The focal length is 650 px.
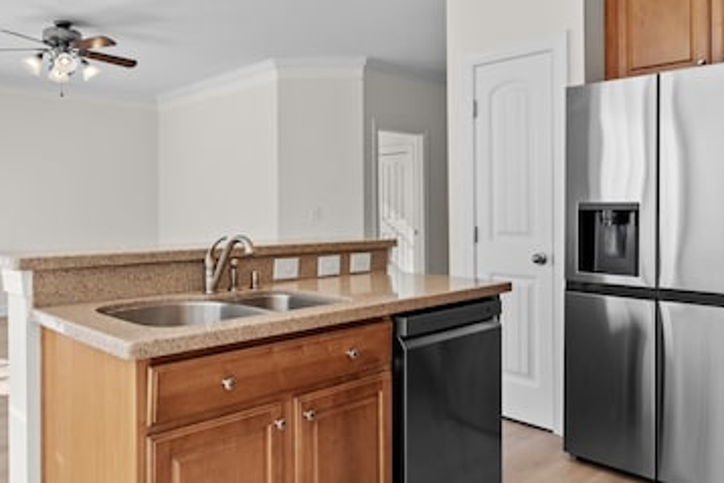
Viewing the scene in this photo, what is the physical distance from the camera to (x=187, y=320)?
7.11ft

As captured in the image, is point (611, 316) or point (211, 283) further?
point (611, 316)

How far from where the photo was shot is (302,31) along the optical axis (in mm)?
5390

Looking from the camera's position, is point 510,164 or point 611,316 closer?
point 611,316

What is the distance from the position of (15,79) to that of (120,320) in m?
5.97

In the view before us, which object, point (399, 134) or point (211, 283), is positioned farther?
point (399, 134)

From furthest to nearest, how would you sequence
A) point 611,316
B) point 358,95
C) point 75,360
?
point 358,95, point 611,316, point 75,360

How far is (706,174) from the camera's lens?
111 inches

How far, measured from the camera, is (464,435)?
242 cm

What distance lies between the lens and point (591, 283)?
10.3ft

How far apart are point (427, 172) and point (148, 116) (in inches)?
144

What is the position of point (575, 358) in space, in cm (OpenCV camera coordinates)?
(95, 53, 318)

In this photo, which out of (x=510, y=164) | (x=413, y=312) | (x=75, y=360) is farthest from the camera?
(x=510, y=164)

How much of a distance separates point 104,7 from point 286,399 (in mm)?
3827

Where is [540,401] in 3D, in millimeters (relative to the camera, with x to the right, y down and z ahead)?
(927, 843, 3695)

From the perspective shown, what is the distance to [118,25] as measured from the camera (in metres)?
4.94

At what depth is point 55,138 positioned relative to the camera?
23.2 ft

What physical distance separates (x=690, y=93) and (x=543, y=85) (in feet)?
2.82

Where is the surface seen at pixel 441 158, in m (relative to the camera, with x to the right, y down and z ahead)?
(0.84, -0.93, 7.32)

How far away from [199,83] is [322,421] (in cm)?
606

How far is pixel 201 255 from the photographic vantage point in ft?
7.59

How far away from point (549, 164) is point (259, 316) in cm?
219

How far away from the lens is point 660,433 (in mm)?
2964
